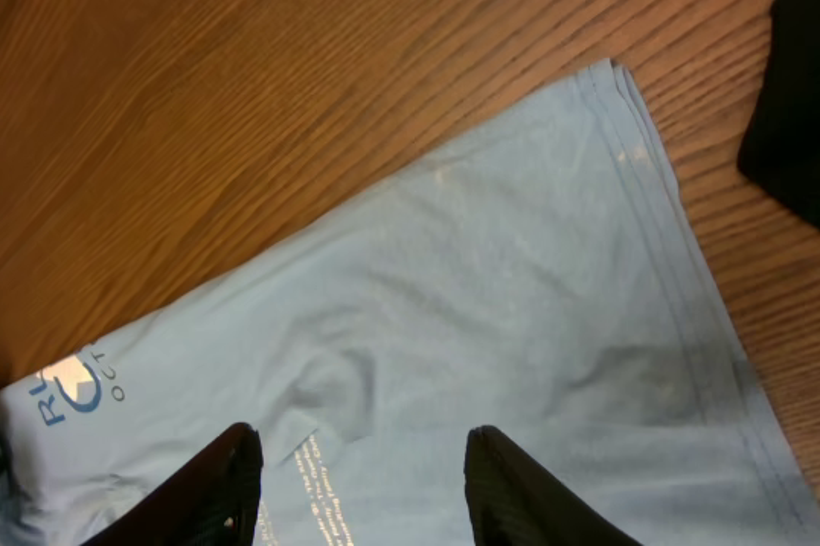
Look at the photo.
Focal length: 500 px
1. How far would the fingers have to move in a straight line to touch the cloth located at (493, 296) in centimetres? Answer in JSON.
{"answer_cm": 18.9}
